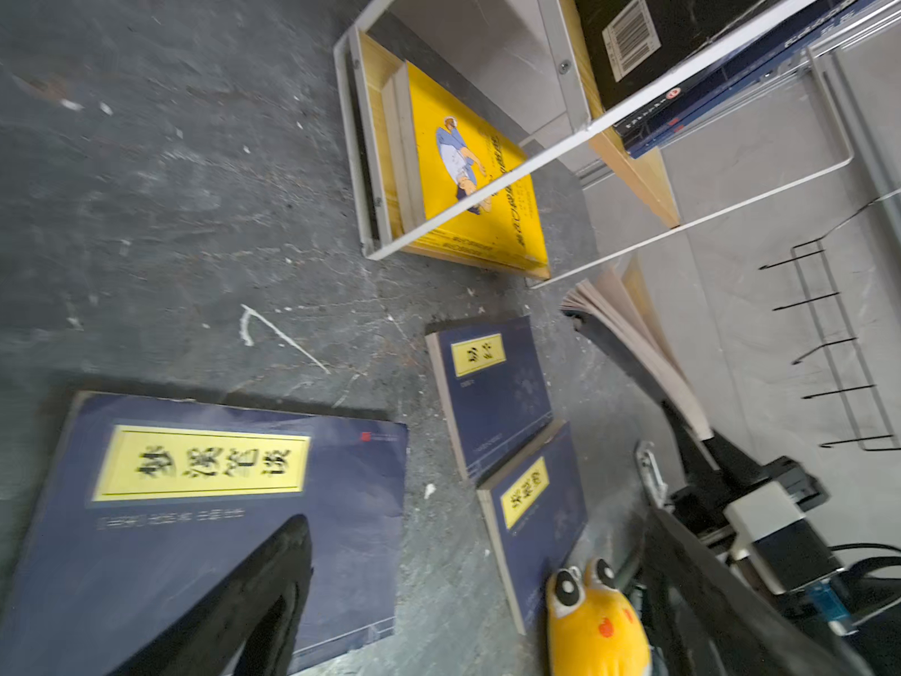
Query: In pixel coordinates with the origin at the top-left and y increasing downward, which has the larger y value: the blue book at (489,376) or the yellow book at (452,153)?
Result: the blue book
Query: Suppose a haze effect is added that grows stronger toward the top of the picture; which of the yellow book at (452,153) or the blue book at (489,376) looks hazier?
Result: the yellow book
